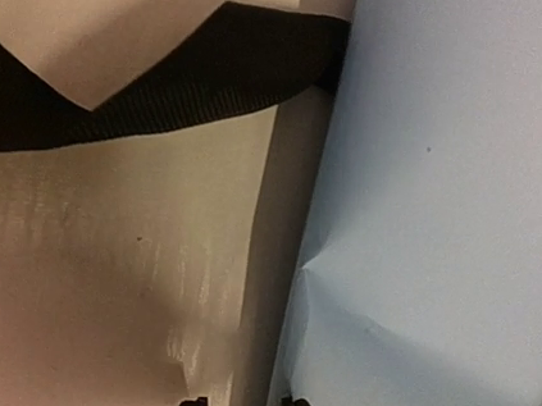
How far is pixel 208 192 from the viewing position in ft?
0.308

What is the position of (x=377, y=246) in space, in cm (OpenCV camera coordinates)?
(2.9, 1.2, 11.4)

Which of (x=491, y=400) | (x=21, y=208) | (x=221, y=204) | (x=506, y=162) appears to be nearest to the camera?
(x=21, y=208)

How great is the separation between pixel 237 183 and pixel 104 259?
0.034 metres

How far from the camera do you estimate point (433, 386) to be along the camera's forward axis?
0.134 meters

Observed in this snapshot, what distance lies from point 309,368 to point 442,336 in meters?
0.046

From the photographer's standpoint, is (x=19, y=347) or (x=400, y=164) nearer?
(x=19, y=347)

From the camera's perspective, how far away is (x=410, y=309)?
0.403 feet

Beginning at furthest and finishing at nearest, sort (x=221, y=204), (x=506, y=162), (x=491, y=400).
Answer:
1. (x=491, y=400)
2. (x=506, y=162)
3. (x=221, y=204)

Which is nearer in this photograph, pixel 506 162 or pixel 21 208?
pixel 21 208

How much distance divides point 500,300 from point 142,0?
13.5 centimetres

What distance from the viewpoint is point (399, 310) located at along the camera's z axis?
12.2 cm

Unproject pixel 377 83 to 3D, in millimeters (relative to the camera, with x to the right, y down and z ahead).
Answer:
(27, -30, 107)

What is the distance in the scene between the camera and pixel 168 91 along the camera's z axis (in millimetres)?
81

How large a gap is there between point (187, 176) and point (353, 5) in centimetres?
6.7

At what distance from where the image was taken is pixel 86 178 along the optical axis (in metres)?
0.077

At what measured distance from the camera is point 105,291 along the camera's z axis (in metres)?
0.083

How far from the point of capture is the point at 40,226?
0.238ft

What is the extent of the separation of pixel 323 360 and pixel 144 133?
7.9 centimetres

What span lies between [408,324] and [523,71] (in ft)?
0.276

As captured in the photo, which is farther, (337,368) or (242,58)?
(337,368)

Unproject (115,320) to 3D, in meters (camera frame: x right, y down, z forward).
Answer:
(-0.032, 0.025, 0.085)

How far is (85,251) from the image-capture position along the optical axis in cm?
7.9
